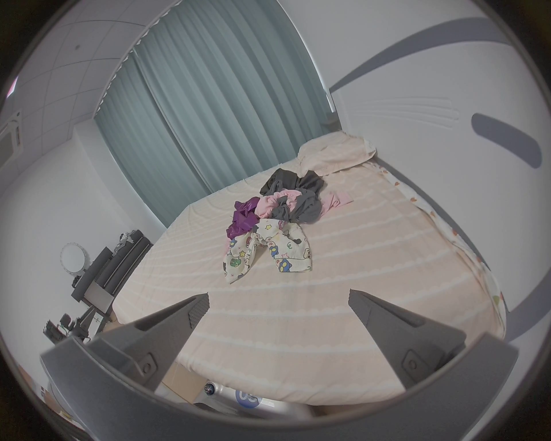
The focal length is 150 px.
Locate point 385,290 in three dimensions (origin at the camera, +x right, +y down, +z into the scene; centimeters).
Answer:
(23.2, 14.5, 25.0)

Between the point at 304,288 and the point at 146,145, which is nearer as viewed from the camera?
the point at 304,288

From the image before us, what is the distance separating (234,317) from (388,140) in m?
0.814

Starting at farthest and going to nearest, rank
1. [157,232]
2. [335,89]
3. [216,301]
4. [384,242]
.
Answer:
[157,232], [335,89], [216,301], [384,242]

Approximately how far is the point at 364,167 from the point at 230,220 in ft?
2.544

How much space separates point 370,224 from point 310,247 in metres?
0.195

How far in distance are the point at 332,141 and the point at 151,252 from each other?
5.835 ft

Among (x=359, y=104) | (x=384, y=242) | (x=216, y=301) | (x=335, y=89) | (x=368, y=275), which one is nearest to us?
(x=368, y=275)

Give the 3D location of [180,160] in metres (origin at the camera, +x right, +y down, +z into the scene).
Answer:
(-1.268, -0.807, 1.699)

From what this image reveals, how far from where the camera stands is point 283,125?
1358mm

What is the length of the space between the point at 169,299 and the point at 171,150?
193.0 centimetres

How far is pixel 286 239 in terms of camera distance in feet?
1.485

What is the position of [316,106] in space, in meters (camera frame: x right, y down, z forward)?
(0.428, -1.174, 1.272)

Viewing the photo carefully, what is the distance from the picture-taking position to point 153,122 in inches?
54.31

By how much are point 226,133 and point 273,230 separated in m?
1.492

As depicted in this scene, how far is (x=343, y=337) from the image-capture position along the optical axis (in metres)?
0.222

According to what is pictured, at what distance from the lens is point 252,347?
272 mm

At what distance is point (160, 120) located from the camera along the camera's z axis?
136.3cm

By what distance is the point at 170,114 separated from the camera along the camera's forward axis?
1.322 meters

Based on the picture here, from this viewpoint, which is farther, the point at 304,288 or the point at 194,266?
the point at 194,266

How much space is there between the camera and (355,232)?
40.8 cm

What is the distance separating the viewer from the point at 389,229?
356 millimetres

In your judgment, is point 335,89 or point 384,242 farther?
point 335,89
